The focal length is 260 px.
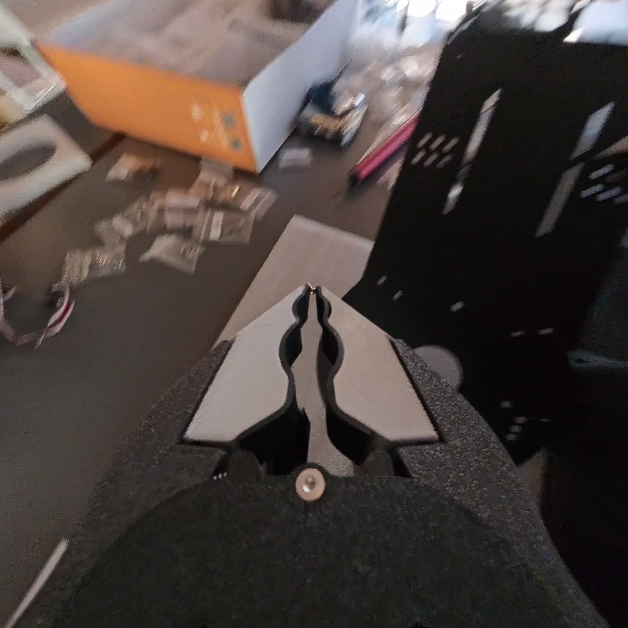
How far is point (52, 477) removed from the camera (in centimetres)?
20.3

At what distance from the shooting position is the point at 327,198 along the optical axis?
0.316 meters

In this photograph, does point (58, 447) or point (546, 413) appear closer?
point (546, 413)

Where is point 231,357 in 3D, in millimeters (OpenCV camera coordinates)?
(-27, 14, 87)

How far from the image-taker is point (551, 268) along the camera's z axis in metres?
0.155

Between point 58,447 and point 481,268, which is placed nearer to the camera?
point 481,268

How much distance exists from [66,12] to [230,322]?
19.13 inches

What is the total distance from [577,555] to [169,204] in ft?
1.496

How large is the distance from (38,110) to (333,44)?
1.489 feet

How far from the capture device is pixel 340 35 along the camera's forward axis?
1.227 ft

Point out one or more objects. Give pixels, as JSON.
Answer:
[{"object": "tiny screw", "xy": [310, 286]}]

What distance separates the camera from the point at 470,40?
15.2cm

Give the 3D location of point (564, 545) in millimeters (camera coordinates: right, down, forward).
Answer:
(161, 149, 169)

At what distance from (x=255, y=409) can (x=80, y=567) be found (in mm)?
39

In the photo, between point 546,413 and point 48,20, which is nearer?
point 546,413

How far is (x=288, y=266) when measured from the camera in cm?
27.7

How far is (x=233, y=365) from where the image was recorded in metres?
0.084

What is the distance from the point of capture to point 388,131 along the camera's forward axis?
1.184 ft
